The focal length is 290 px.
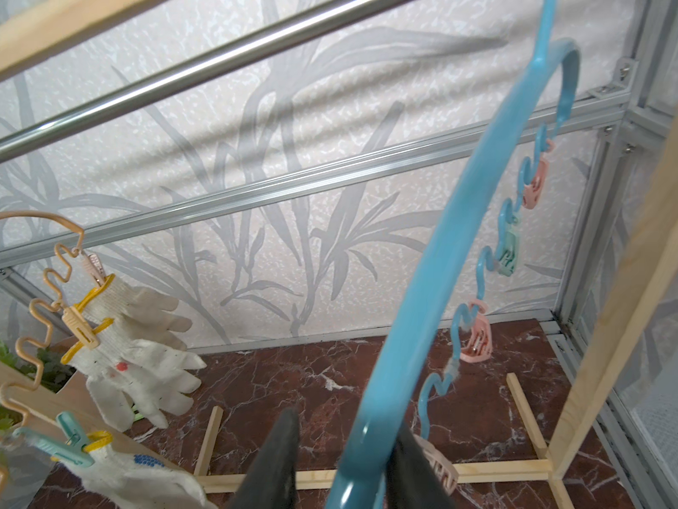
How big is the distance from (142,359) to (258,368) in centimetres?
34.6

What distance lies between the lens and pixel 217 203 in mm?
489

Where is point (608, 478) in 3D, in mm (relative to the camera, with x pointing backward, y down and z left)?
(-401, 292, -377)

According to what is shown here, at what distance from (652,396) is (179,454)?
2.485ft

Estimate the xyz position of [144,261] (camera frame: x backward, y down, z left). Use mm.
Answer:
(-632, 15, 432)

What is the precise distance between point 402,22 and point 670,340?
519 mm

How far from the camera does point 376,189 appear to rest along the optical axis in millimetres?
488

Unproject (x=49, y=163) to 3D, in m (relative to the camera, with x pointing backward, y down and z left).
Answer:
(-0.499, -0.148, 0.509)

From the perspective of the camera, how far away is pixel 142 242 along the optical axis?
59.8 centimetres

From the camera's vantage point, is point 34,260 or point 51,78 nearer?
point 51,78

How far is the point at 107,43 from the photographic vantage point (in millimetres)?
384

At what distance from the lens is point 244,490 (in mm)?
61

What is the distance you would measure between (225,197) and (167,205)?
0.126 meters

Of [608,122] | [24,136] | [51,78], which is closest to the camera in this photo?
[24,136]

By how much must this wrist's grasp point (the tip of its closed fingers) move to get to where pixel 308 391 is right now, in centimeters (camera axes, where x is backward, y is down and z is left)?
(-52.1, 22.4, 6.6)

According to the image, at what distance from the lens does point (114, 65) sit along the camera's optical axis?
1.311 ft

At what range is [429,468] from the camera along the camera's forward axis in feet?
0.220

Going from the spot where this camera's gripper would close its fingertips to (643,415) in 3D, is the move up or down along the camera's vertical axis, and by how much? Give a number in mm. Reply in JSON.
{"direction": "down", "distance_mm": 93}

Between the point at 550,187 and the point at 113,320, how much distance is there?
2.148 ft

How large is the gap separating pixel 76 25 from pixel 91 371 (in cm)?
36.9

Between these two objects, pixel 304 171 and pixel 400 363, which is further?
pixel 304 171

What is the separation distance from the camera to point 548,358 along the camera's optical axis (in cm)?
53.1

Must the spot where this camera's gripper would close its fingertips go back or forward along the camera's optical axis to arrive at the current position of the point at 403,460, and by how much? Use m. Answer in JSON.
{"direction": "back", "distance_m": 0.025}

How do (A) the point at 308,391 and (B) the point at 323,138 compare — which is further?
(A) the point at 308,391

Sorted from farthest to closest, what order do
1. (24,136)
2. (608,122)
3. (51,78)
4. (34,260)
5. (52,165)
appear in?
(34,260), (52,165), (51,78), (608,122), (24,136)

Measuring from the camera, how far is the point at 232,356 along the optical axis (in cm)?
74.5

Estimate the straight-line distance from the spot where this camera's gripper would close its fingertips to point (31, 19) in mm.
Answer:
190
